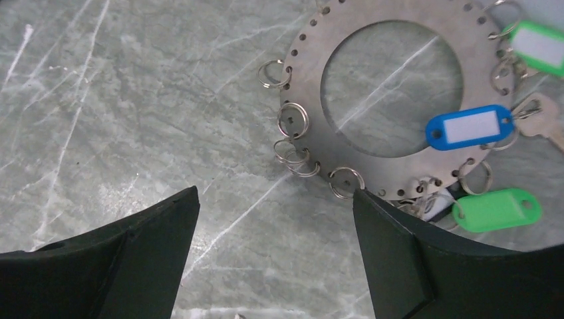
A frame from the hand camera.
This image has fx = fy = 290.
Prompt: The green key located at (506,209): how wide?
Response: Approximately 2.2 cm.

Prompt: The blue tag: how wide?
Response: Approximately 2.2 cm.

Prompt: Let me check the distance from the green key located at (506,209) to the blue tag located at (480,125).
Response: Approximately 5.2 cm.

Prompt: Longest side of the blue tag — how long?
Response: Approximately 5.0 cm.

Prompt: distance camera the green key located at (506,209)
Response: Depth: 16.8 cm.

